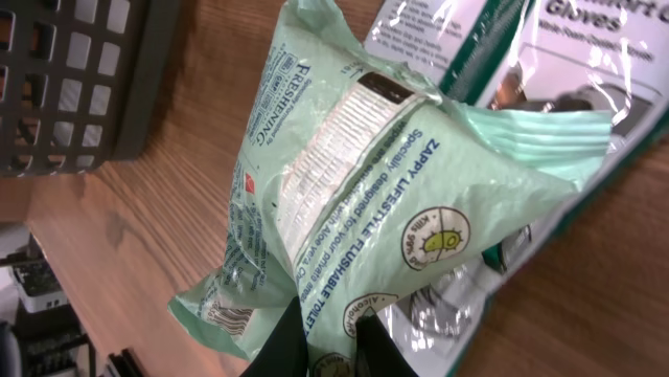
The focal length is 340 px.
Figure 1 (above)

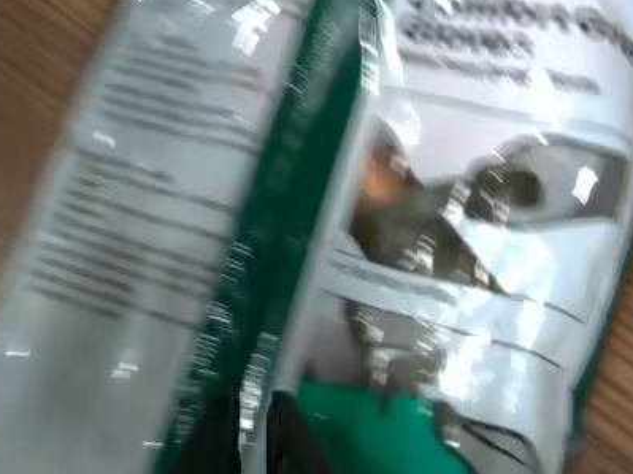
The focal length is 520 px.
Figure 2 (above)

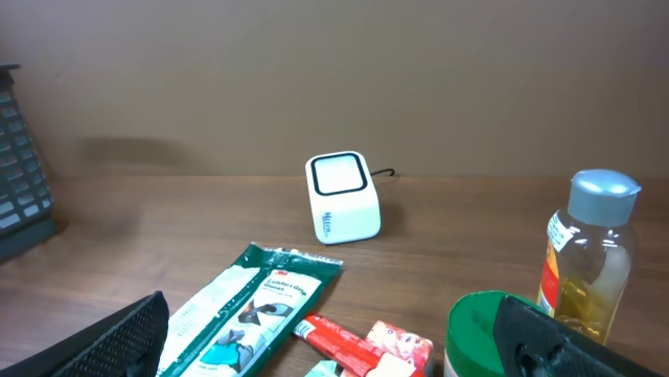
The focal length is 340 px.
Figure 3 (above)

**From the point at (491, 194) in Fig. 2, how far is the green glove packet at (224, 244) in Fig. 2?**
0.060 meters.

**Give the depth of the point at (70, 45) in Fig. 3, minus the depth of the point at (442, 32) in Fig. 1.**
0.552 meters.

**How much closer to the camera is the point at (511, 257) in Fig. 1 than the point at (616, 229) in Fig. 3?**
0.069 meters.

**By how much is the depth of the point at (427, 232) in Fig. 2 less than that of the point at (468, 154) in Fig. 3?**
0.472 meters.

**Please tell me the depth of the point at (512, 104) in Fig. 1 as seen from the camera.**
0.143 meters.

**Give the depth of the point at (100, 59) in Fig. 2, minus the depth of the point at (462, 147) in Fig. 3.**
-0.435 meters.

